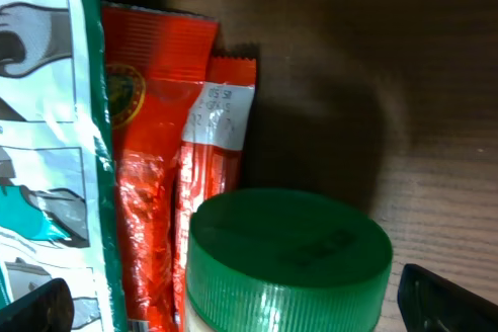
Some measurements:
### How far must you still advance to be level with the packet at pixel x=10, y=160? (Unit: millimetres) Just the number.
38

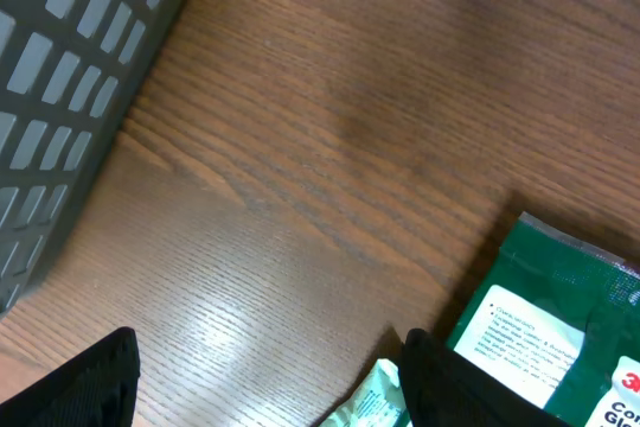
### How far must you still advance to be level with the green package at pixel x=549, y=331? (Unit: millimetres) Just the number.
88

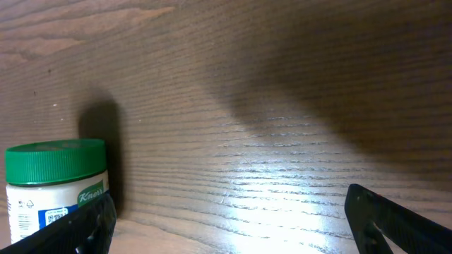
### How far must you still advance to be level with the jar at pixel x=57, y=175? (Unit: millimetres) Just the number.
60

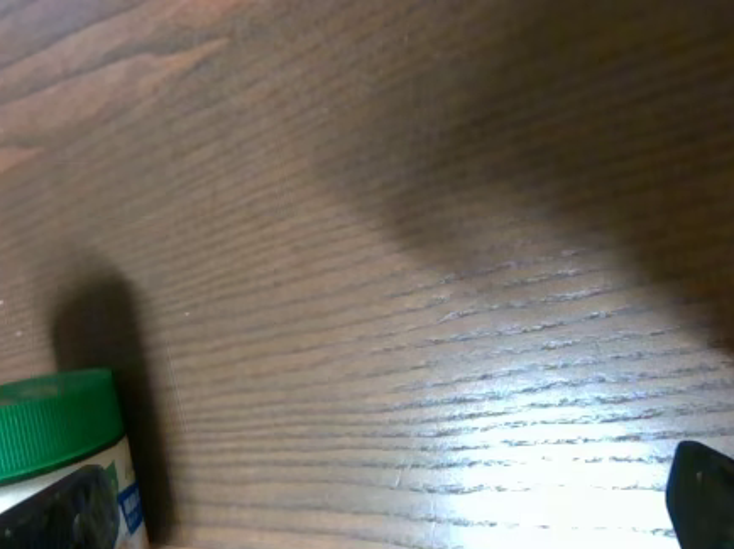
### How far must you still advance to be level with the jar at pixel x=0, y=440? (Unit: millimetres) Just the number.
63

